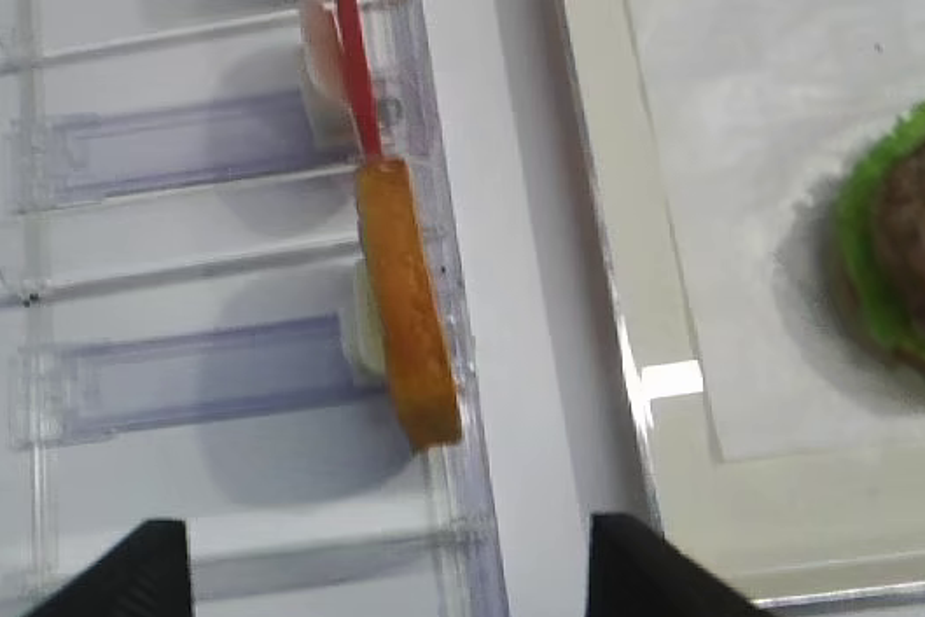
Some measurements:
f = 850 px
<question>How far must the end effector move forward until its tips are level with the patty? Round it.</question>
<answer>19 centimetres</answer>
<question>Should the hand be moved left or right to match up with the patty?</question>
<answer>Right</answer>
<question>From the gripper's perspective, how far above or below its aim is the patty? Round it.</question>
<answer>Up by 2 centimetres</answer>
